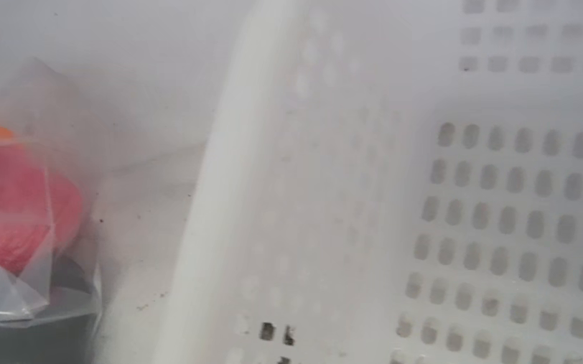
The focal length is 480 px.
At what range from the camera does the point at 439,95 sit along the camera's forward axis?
23.4 centimetres

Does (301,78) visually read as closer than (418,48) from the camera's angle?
Yes

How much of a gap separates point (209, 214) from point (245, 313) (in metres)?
0.03

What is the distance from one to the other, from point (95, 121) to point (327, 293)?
0.20 metres

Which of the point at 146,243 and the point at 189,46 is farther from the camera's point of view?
the point at 189,46

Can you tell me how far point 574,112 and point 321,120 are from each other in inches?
4.38

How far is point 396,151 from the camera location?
22.7 centimetres

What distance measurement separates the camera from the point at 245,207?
141 mm

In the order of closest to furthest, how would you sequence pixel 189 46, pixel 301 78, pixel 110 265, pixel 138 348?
pixel 301 78
pixel 138 348
pixel 110 265
pixel 189 46

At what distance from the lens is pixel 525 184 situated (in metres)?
0.22

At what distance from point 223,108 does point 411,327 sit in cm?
12.4

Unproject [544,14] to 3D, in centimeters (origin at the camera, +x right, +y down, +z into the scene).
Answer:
(8.4, -5.2, 19.7)

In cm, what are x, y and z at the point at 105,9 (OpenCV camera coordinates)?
(-12.9, -10.9, 32.9)

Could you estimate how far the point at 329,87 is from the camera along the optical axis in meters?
0.17

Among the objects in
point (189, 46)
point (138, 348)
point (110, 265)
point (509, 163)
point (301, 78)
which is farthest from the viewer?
point (189, 46)

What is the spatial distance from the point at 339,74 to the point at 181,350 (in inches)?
4.03

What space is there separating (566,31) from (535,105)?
0.03m

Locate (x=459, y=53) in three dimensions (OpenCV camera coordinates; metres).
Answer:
(0.064, -0.046, 0.220)

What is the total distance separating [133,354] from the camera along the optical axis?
247mm

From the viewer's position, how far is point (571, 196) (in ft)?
0.70

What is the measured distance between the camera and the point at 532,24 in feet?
0.66

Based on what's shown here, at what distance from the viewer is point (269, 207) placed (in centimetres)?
15.0
